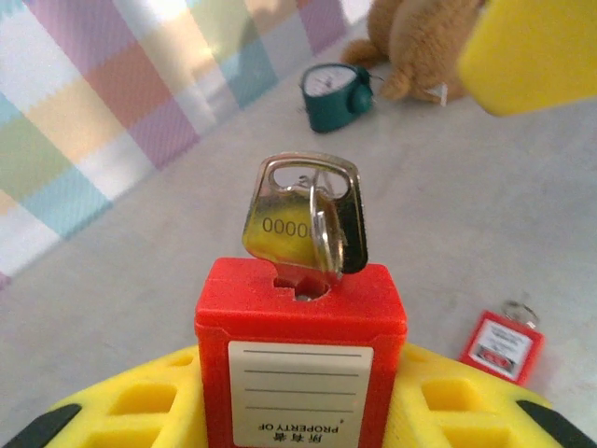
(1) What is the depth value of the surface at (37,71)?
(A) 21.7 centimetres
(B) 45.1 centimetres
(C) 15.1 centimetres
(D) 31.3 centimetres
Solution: B
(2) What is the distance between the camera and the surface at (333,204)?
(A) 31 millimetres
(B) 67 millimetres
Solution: B
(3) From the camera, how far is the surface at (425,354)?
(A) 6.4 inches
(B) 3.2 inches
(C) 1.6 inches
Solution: B
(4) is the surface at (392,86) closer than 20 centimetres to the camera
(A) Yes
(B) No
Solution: B
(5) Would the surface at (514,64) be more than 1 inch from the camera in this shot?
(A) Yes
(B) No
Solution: A
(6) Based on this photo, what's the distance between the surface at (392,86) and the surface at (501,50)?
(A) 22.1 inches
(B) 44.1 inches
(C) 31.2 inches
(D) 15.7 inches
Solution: D
